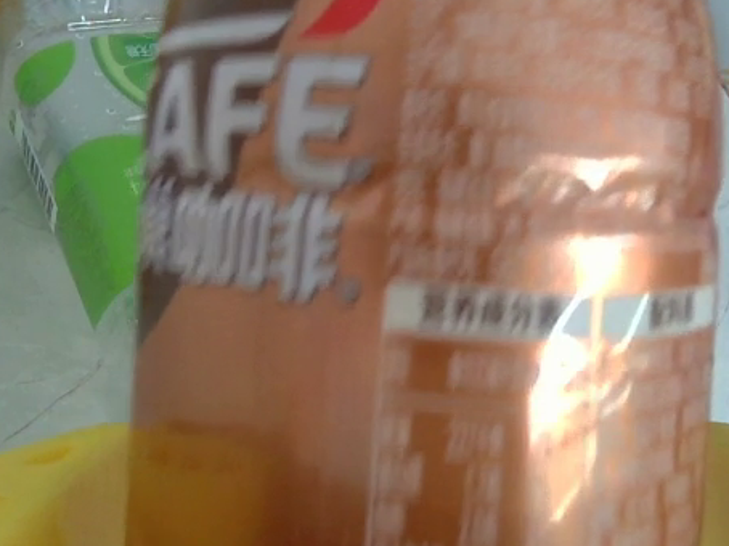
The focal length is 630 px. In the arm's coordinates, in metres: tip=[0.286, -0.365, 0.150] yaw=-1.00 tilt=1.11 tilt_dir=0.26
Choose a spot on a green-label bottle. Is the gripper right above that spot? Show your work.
Green-label bottle: pixel (79, 137)
Where the gripper would land: (412, 457)
Error right in the picture ≈ -0.058 m
Error up in the picture ≈ 0.087 m
Picture right, in the arm's axes = (cos(yaw), sin(yaw)) = (cos(-1.00), sin(-1.00)) = (0.540, -0.841)
Picture up, in the arm's axes = (-sin(yaw), cos(yaw)) = (0.841, 0.540)
Move = error right × picture right + error up × picture up = -0.058 × (0.540, -0.841) + 0.087 × (0.841, 0.540) = (0.042, 0.096) m
Target = tip + move = (0.286, -0.365) + (0.042, 0.096) = (0.328, -0.269) m
Length of the move = √(0.042² + 0.096²) = 0.105 m
Lined up (within 0.02 m)? 0.105 ≥ 0.02, so no
